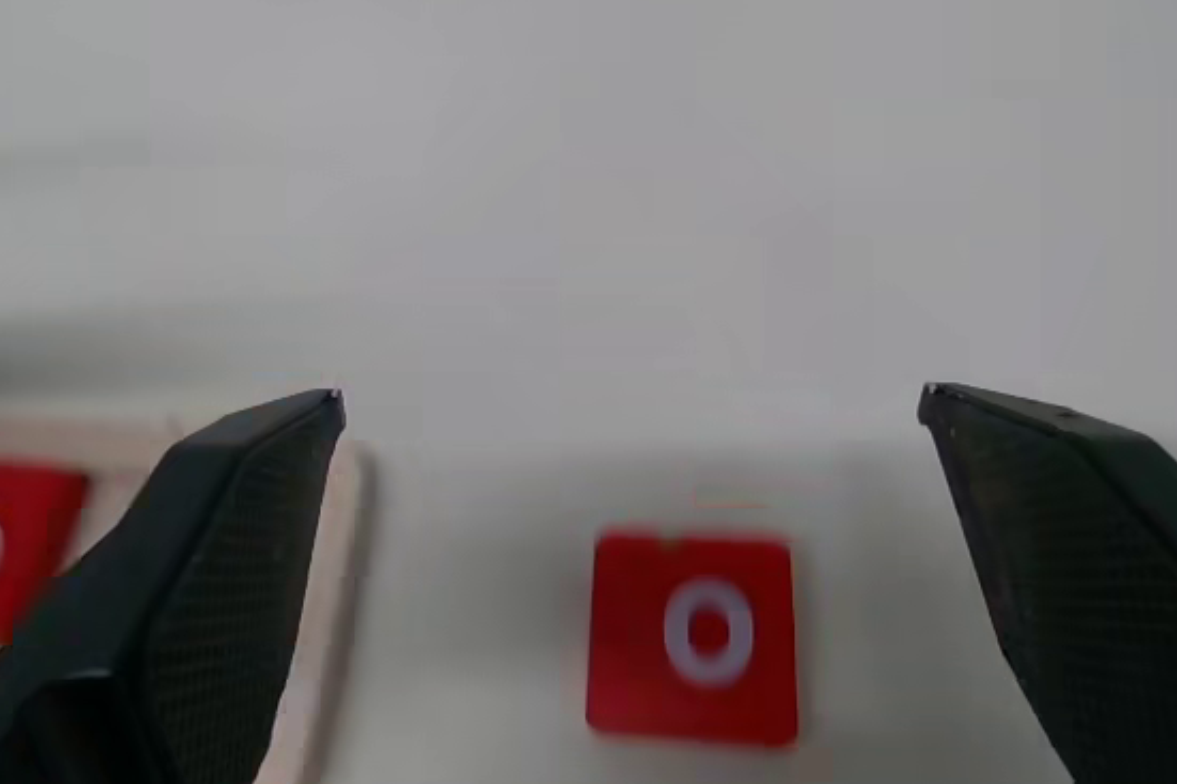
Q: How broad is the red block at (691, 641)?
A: 3.3 cm
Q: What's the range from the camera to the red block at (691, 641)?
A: 13.6 cm
